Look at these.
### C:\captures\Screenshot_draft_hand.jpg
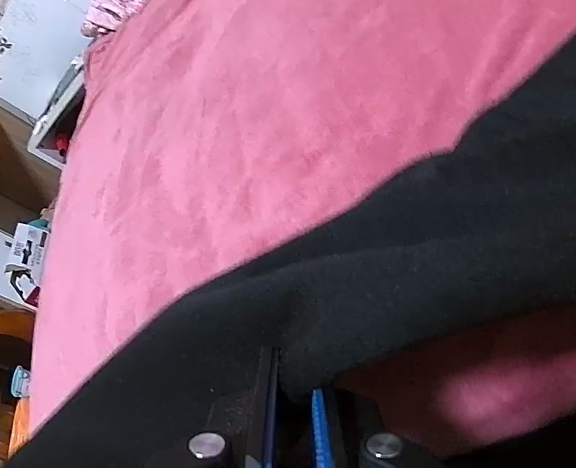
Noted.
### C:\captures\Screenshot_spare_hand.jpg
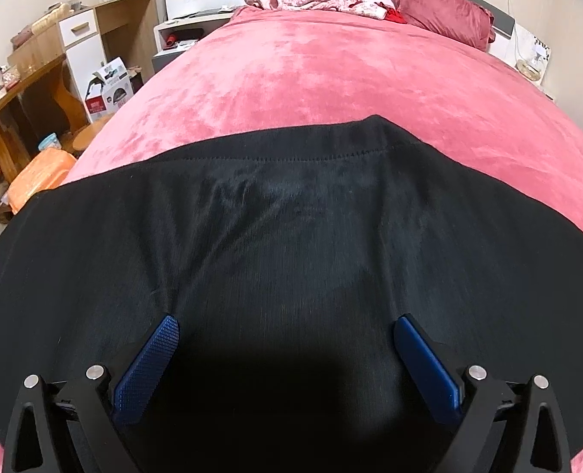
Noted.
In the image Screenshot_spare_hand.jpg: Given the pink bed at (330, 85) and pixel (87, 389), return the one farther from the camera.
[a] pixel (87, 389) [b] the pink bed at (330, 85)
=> b
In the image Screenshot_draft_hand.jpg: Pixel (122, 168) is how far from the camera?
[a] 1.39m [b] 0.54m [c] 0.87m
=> b
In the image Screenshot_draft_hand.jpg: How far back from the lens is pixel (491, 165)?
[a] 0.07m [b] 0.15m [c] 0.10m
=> b
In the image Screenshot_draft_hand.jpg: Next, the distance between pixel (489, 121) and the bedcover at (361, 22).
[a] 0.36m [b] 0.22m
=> b
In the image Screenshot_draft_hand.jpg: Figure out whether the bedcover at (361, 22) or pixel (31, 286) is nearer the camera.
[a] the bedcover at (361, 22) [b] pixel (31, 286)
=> a
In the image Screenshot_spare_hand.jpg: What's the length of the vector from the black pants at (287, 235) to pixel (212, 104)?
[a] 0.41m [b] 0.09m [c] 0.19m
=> c
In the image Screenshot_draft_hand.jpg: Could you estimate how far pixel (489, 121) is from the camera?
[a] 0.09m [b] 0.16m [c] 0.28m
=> b
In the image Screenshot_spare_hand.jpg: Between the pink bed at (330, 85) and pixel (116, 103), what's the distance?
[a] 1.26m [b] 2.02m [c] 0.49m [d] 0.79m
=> a
